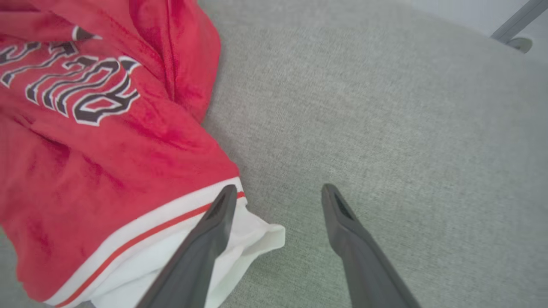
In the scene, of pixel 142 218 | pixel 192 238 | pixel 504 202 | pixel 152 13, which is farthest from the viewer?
pixel 504 202

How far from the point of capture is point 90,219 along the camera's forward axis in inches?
4.86

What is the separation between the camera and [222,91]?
17.5 cm

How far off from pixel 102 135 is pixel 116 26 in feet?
0.23

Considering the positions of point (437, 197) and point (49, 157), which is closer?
point (49, 157)

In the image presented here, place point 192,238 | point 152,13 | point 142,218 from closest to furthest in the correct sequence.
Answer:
point 192,238, point 142,218, point 152,13

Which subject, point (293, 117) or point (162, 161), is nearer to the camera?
point (162, 161)

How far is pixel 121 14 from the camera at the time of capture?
13.2 centimetres

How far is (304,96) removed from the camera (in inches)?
7.01

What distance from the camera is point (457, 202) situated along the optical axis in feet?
0.54

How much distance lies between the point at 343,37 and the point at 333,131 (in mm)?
102

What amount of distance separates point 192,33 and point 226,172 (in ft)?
0.33

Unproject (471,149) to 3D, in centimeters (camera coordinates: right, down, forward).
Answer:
(17.2, -0.4, 17.8)

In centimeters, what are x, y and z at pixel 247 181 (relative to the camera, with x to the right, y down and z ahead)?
(-1.9, 2.1, 15.7)

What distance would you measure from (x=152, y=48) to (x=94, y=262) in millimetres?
143

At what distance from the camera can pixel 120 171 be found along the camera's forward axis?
0.404 feet

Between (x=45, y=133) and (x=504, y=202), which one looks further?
(x=504, y=202)

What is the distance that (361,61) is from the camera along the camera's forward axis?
195 mm

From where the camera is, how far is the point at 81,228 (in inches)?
4.87

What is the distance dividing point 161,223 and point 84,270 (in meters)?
0.06

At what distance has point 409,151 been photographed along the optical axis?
6.75 inches

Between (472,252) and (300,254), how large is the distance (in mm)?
133

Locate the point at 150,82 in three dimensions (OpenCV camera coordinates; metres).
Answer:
(-0.078, -0.045, 0.132)
